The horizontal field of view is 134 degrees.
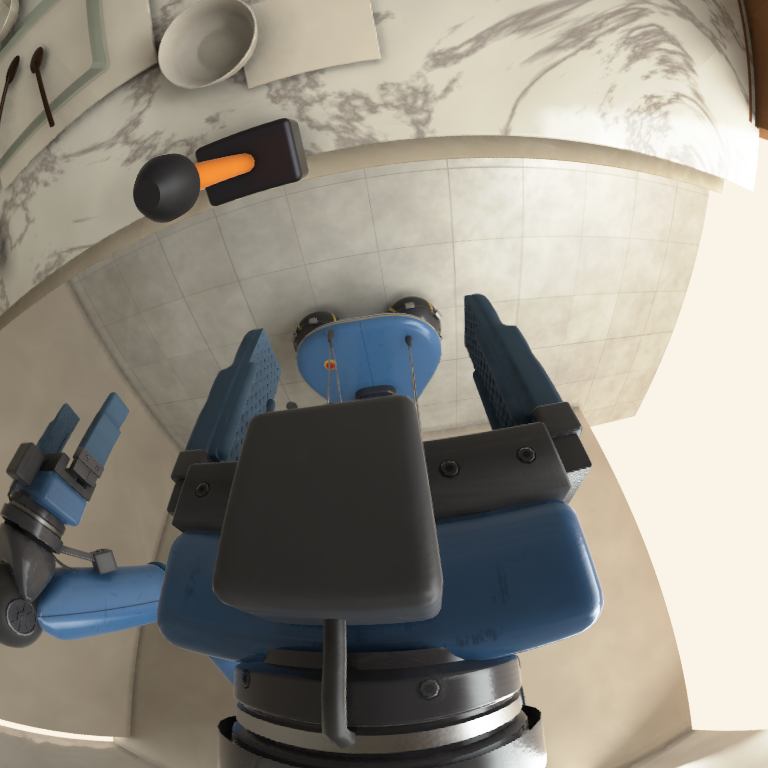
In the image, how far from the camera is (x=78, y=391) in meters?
1.173

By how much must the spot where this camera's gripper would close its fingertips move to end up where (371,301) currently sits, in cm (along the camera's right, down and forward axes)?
(-4.5, -32.7, 121.6)

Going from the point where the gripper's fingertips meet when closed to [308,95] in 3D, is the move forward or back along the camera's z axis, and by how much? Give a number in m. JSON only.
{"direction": "forward", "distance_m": 0.069}

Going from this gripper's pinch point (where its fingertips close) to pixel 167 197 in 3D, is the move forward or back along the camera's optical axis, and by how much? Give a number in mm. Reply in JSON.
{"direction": "back", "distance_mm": 45}

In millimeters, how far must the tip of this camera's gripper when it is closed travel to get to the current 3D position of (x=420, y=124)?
254

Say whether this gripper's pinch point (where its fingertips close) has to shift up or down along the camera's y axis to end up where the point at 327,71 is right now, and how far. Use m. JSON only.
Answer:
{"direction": "up", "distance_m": 0.273}

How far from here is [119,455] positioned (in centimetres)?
141.4

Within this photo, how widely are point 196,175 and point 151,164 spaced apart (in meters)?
0.025

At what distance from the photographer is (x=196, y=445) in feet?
0.317

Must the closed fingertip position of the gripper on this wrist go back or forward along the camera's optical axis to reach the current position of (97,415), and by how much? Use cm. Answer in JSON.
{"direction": "forward", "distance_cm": 7.0}

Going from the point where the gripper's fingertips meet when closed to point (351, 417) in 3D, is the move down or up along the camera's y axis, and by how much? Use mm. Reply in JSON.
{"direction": "down", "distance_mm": 29}

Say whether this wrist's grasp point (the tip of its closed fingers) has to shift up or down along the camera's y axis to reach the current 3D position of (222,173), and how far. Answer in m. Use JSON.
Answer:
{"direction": "up", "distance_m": 0.113}

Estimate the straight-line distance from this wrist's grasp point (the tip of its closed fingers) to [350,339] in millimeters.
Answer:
1034

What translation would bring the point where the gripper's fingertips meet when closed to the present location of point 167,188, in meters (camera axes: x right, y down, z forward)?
(-0.090, -0.065, -0.047)

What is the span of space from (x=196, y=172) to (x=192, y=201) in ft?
0.050

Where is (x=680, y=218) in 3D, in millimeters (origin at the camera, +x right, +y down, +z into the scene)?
(1507, -841, 1035)

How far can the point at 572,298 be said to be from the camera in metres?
1.380

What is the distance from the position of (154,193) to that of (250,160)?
0.449ft

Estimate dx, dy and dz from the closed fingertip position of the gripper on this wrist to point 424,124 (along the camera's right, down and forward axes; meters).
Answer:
(0.048, -0.232, 0.096)

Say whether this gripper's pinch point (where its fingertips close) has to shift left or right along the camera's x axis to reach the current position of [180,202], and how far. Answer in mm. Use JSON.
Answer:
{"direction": "left", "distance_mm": 89}
